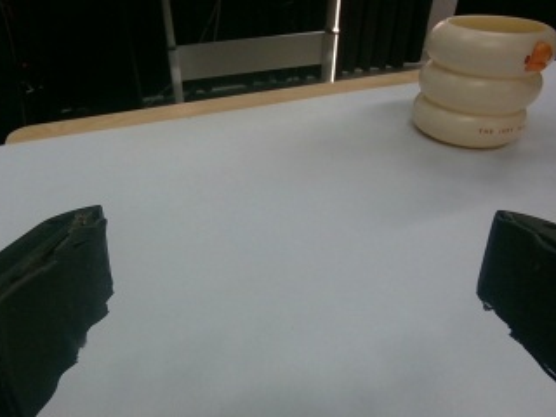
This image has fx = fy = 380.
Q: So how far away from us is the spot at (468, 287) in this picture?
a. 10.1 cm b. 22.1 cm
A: b.
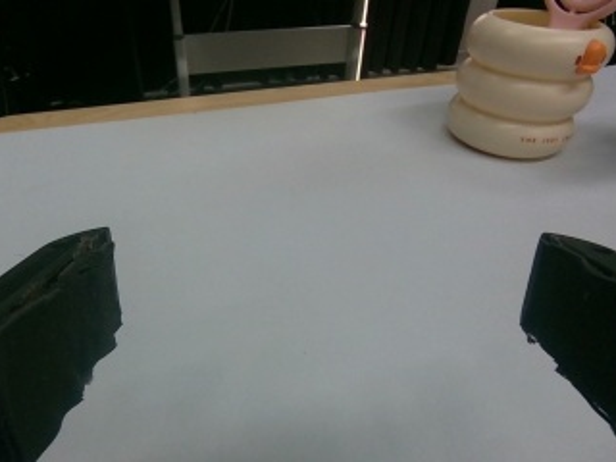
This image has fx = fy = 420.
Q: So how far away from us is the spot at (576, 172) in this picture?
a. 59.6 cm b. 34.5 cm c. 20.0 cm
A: b.
